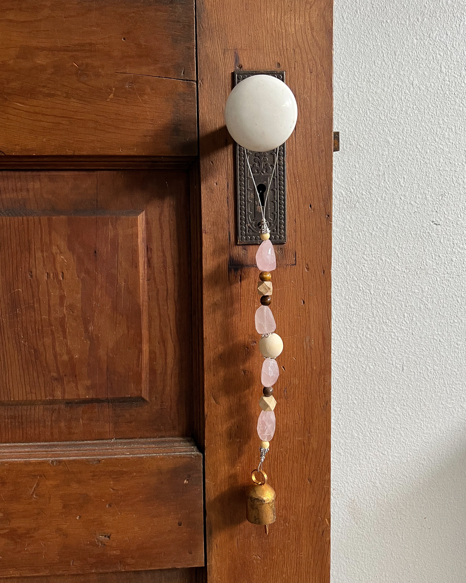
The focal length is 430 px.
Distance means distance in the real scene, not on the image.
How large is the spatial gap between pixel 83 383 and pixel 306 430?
24 cm

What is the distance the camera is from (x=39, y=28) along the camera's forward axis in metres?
0.41

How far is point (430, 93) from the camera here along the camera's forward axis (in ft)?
1.87

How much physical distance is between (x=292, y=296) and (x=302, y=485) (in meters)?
0.20

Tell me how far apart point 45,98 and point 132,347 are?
262 mm

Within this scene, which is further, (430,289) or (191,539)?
(430,289)

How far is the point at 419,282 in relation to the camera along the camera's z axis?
59 cm

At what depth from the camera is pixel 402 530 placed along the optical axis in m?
0.61

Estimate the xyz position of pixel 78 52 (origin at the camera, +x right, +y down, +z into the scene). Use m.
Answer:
(-0.15, -0.23, 0.42)

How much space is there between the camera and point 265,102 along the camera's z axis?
0.37 meters

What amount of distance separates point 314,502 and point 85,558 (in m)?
0.25

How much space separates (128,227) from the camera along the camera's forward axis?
450 millimetres

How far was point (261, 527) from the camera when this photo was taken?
0.46 metres

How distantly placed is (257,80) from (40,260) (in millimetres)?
279

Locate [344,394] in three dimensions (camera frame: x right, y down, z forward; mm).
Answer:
(156, 143, 600)

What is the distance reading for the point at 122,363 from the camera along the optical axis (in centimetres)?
46

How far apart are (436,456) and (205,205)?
1.59ft

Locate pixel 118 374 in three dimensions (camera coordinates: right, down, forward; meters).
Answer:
(-0.12, 0.09, 0.46)

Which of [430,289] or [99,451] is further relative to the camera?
[430,289]

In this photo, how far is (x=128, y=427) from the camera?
18.5 inches

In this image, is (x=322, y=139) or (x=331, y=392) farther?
(x=331, y=392)
